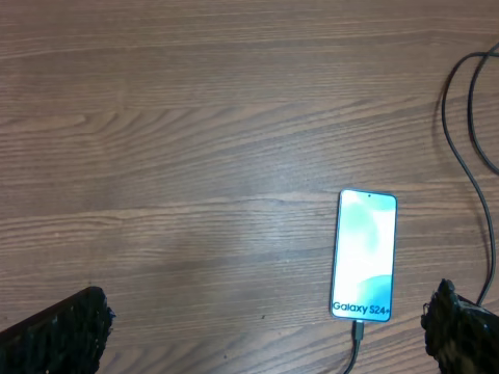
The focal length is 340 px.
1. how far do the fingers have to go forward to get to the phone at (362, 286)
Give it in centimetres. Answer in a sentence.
The forward distance from the fingertips along the gripper's axis to the phone at (362, 286) is 24.7 centimeters.
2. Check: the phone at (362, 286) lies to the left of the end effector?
No.
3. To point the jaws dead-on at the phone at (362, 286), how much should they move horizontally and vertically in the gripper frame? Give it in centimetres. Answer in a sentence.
Aligning the claw with the phone at (362, 286) in the end effector's frame takes 10.8 centimeters to the right and 21.8 centimeters down.
